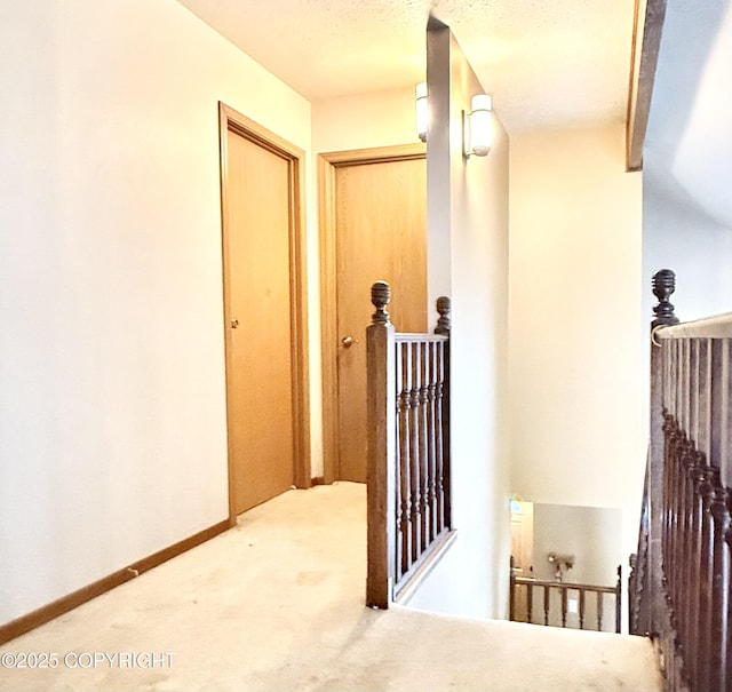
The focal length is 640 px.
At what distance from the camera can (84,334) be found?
7.15 ft

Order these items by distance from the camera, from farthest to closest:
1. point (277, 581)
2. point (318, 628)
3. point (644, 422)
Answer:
point (644, 422) → point (277, 581) → point (318, 628)

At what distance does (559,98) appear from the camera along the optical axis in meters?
3.77

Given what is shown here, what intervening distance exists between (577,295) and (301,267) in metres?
2.01

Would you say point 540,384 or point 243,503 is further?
point 540,384

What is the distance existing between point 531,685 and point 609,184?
3.56m

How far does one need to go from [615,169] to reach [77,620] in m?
4.07

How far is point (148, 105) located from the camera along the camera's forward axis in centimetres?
249

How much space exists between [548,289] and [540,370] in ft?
1.89

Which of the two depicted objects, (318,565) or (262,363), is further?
(262,363)

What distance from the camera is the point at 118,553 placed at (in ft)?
7.61

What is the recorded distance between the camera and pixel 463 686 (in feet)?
5.52

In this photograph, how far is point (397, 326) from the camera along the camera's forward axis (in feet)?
12.7

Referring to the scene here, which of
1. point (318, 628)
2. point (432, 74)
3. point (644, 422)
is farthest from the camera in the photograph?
point (644, 422)

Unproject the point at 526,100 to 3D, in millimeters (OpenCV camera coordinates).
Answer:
(957, -1464, 3789)

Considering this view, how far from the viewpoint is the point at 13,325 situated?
1927mm

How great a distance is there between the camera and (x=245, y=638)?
75.6 inches

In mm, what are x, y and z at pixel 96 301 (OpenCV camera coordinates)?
(-944, -156, 2230)

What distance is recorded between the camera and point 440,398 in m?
2.87

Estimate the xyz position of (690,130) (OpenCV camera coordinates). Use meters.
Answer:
(1.92, -1.27, 3.76)

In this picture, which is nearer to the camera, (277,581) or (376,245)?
(277,581)

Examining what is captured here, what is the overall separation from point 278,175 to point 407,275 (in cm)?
94

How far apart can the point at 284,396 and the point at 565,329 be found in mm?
2093
